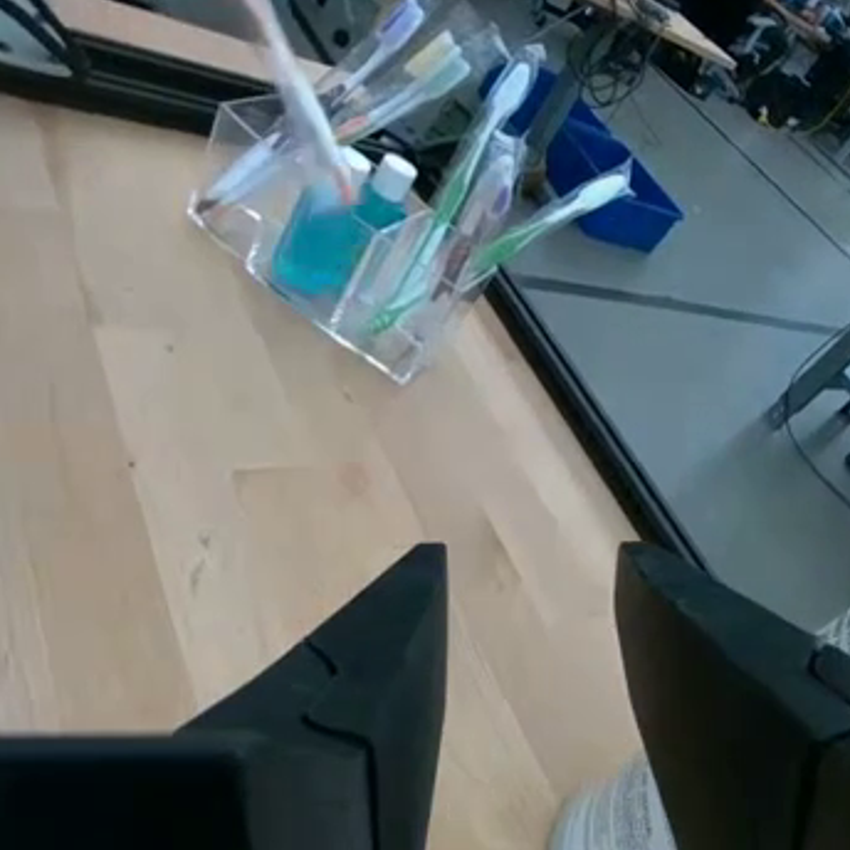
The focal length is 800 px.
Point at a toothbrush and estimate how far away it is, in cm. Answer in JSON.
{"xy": [601, 189], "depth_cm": 47.6}
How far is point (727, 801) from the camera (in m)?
0.073
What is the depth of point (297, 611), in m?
0.352
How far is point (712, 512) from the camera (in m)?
2.191
